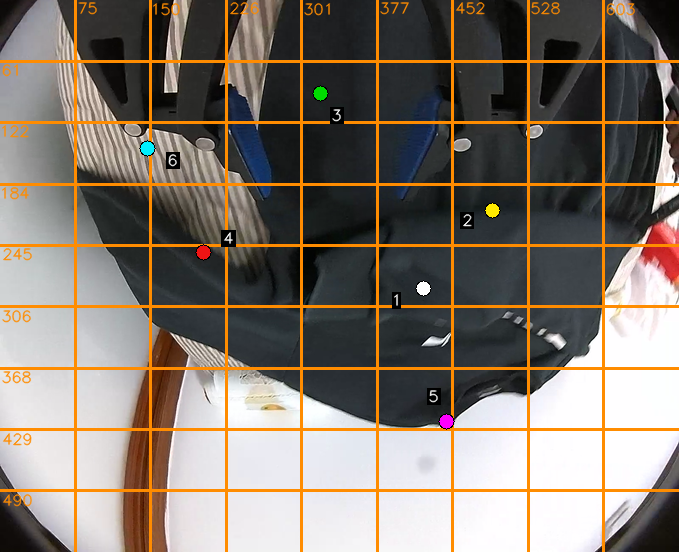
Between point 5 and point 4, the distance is 0.397 metres.
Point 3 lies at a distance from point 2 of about 0.157 metres.
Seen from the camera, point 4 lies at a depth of 0.181 metres.
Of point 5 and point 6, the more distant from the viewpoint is point 5.
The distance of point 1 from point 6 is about 0.240 metres.
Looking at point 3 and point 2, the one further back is point 2.
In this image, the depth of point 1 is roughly 0.194 metres.
